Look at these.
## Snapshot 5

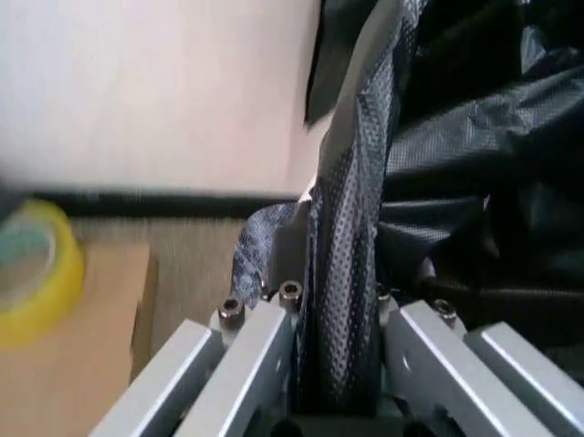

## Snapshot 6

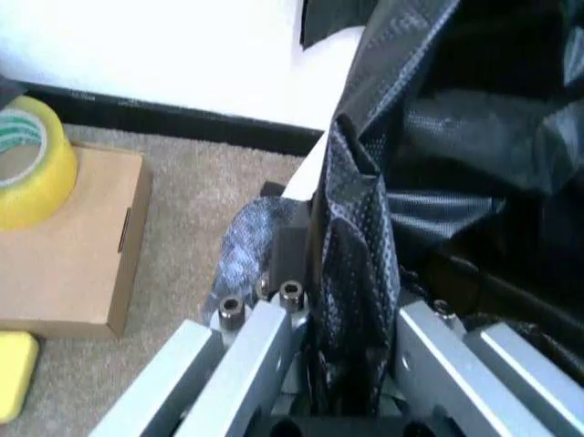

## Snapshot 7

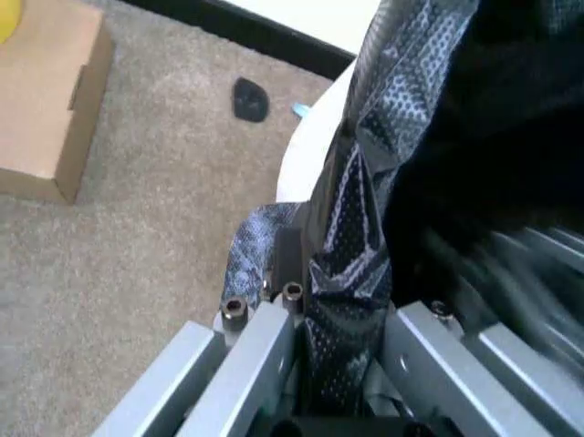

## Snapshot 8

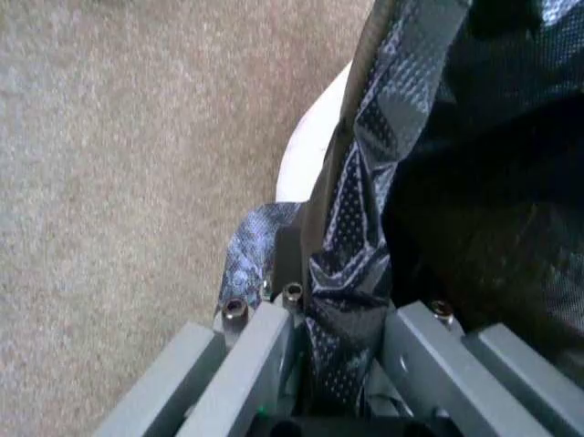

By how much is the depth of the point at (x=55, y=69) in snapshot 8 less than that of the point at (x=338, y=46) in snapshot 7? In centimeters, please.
23.2 cm

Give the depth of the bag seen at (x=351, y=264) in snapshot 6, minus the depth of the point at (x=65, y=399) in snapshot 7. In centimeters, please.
-22.3 cm

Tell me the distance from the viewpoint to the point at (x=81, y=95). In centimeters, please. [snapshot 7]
about 34.6 cm

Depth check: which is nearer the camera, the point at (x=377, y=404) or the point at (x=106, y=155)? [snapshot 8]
the point at (x=377, y=404)

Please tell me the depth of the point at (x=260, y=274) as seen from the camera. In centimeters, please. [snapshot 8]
about 12.7 cm

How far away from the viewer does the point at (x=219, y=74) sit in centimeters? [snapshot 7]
about 47.6 cm

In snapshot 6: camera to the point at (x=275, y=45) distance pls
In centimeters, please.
about 39.1 cm

